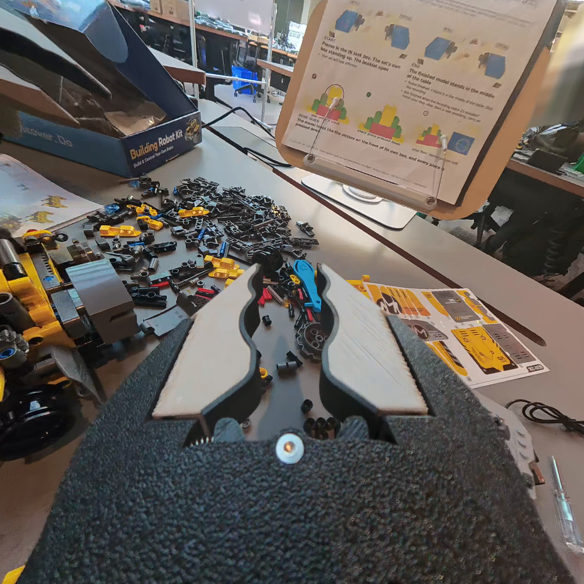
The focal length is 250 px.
**Question:** Determine whether pixel (x=173, y=75) or pixel (x=244, y=350) is closer to the camera. Format: JSON
**Answer:** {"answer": "pixel (x=244, y=350)"}

**Question:** How much distance separates the camera from pixel (x=159, y=49) (centimeters)? Format: JSON
**Answer:** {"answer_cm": 291.0}

**Question:** Which is the far one, pixel (x=481, y=48) or pixel (x=247, y=352)? Format: JSON
**Answer:** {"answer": "pixel (x=481, y=48)"}

